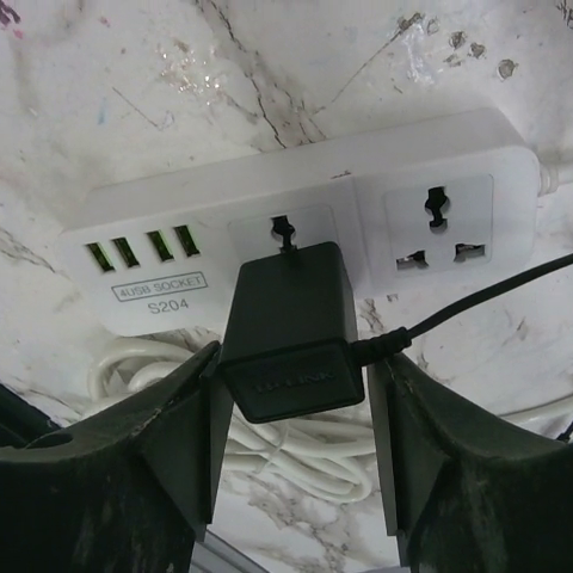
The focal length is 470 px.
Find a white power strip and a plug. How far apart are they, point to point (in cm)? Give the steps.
White power strip: pixel (155, 247), depth ≈ 15.7 cm
Plug: pixel (288, 364), depth ≈ 11.8 cm
Gap across the image ≈ 5.8 cm
Depth gap = 15.7 - 11.8 = 3.9 cm
Straight-line distance = sqrt(gap across the image^2 + depth gap^2) = sqrt(5.8^2 + 3.9^2) = 7.0 cm
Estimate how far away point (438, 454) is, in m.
0.06
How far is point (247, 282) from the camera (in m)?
0.15
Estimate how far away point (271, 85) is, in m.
0.15
